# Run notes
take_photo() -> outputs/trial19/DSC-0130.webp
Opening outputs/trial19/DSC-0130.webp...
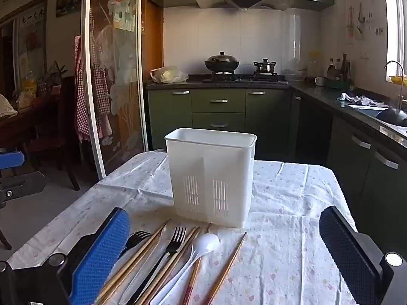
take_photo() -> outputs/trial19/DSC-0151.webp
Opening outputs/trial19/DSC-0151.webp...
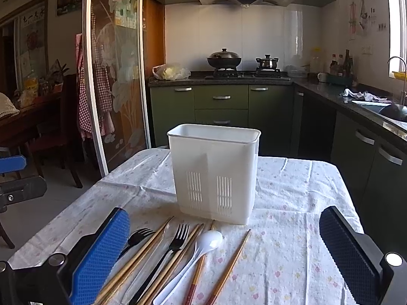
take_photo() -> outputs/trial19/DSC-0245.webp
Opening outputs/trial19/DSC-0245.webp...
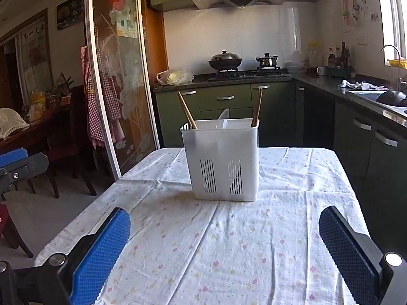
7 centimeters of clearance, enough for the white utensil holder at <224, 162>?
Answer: nope
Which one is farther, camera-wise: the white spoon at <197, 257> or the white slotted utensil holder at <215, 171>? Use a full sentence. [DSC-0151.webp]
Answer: Of the white spoon at <197, 257> and the white slotted utensil holder at <215, 171>, the camera is farther from the white slotted utensil holder.
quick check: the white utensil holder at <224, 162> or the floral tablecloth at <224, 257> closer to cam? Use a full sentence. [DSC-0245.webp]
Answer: In the depth comparison of the white utensil holder at <224, 162> and the floral tablecloth at <224, 257>, the closer one is the floral tablecloth.
